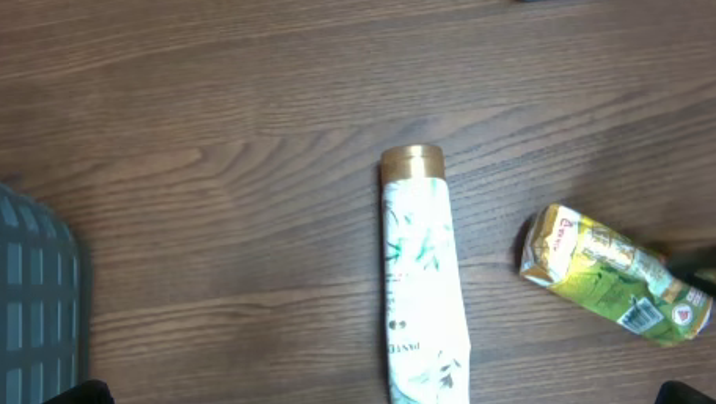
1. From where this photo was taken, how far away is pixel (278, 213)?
~40.8 centimeters.
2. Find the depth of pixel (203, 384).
~38.4 centimeters.
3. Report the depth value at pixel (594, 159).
~41.4 centimeters.
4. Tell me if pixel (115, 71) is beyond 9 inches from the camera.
Yes.
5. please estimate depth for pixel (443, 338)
~34.7 centimeters.
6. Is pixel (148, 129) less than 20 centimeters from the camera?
No.
